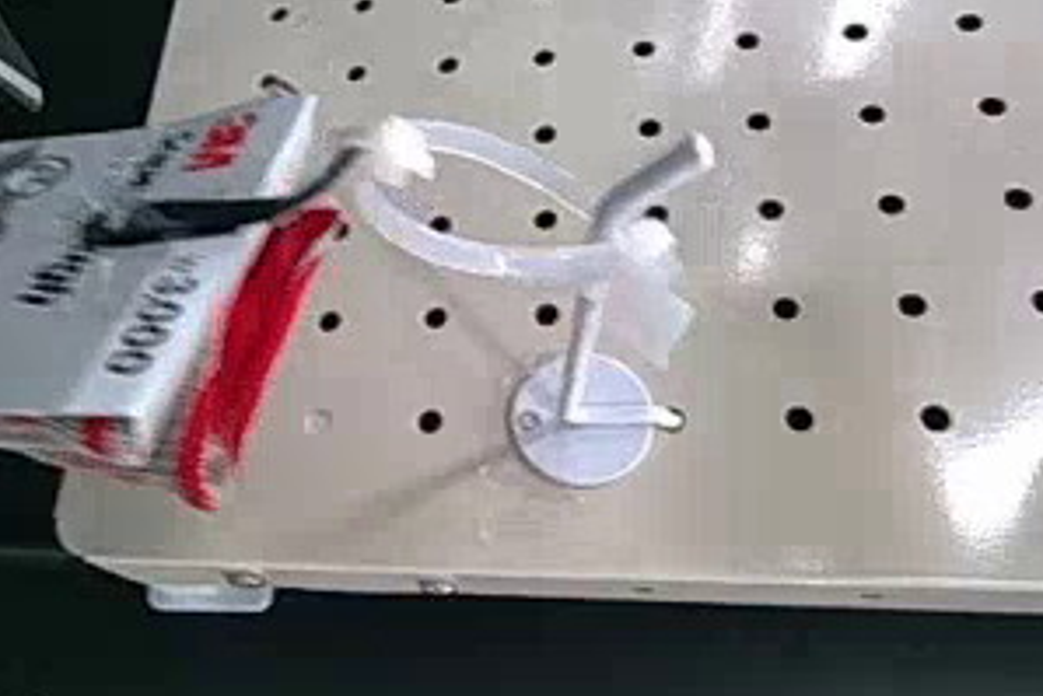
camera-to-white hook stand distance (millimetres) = 180
